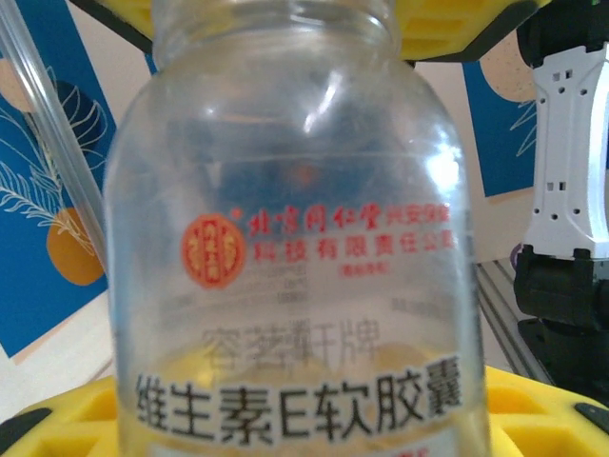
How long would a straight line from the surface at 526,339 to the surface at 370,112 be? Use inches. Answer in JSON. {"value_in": 20.1}
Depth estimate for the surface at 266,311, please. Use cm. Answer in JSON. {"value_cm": 4.8}
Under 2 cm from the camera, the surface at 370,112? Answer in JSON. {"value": false}
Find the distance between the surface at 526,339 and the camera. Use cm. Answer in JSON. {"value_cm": 46.2}
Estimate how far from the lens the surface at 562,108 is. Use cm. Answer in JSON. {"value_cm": 34.2}
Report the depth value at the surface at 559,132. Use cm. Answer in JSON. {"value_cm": 34.5}
